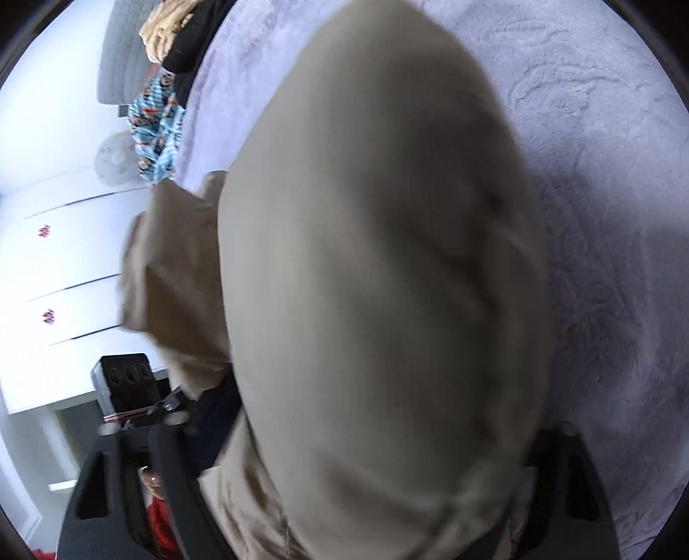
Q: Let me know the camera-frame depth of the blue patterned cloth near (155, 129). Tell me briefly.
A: Depth: 0.581 m.
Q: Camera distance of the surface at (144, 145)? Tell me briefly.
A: Estimated at 0.565 m.
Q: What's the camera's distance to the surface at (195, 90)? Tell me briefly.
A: Somewhere near 0.345 m.
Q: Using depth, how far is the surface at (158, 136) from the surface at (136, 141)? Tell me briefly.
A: 0.096 m
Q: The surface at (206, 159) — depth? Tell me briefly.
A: 0.345 m or so.
